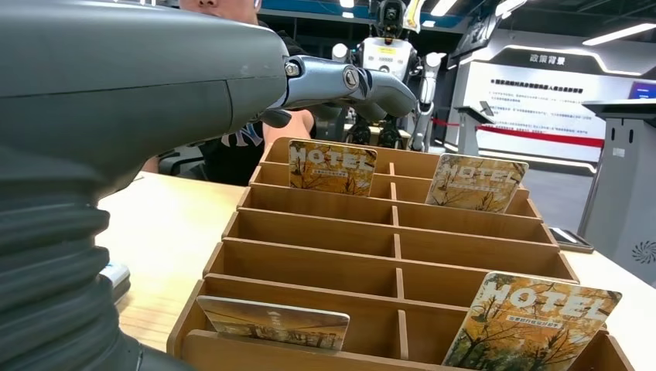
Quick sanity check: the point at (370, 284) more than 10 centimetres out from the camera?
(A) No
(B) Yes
B
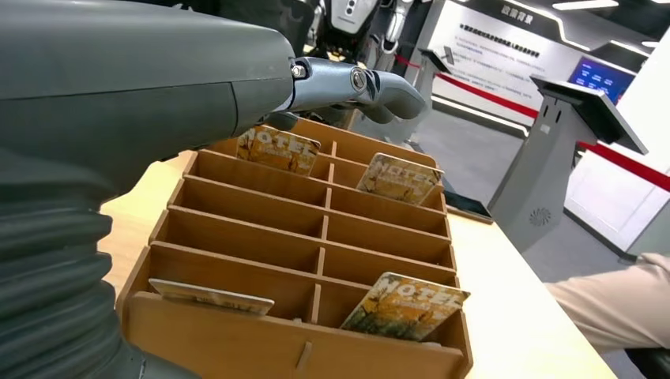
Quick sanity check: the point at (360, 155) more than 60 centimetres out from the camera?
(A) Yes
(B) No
B
